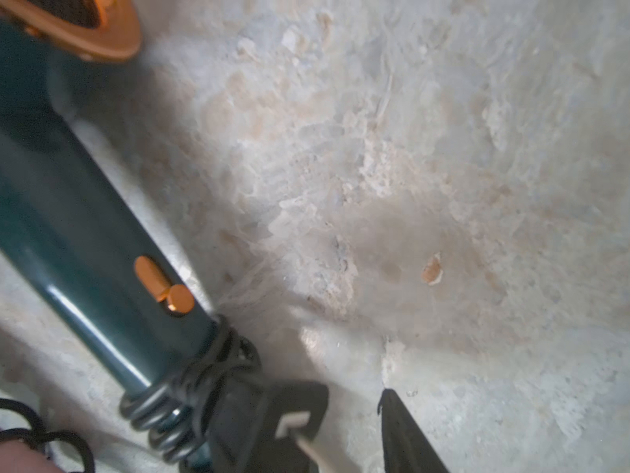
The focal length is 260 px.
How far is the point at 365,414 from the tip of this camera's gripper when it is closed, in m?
0.044

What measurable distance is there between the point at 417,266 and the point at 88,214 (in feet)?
0.382

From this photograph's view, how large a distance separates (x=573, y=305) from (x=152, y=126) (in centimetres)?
17.9

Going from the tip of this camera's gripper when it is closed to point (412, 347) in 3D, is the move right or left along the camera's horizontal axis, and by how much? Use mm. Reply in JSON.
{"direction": "right", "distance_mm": 38}

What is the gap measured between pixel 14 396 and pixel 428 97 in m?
0.280

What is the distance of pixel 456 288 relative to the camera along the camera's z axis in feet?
0.338

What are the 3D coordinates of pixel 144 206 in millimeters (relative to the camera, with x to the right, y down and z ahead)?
(-76, -12, 123)

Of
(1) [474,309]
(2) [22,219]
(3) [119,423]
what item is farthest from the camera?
(3) [119,423]

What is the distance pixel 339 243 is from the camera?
10.9 centimetres

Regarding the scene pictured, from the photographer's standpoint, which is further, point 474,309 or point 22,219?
point 474,309

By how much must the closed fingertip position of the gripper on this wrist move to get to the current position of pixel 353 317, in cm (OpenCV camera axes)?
(1.2, -2.2, 2.2)

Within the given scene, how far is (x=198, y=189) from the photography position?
0.383 feet

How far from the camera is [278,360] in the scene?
126mm

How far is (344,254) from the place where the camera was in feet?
0.360

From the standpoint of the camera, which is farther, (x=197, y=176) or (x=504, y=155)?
(x=197, y=176)

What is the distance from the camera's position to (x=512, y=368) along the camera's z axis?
0.104m

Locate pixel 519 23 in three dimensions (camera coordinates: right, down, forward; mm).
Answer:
(64, -62, 83)

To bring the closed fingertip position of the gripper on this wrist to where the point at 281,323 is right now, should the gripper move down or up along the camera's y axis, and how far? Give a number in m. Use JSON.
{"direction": "up", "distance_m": 0.018}

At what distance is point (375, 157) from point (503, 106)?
44 millimetres

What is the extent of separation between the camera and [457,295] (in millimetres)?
103

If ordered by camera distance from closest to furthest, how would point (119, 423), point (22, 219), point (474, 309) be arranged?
point (22, 219)
point (474, 309)
point (119, 423)

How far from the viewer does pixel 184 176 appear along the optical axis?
11.7cm

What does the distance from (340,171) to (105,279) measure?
0.283 ft

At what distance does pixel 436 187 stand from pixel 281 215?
0.062 metres

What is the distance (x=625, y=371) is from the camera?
9.5 cm

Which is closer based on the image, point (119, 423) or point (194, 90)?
point (194, 90)

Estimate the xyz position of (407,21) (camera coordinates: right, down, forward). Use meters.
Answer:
(0.031, -0.066, 0.090)
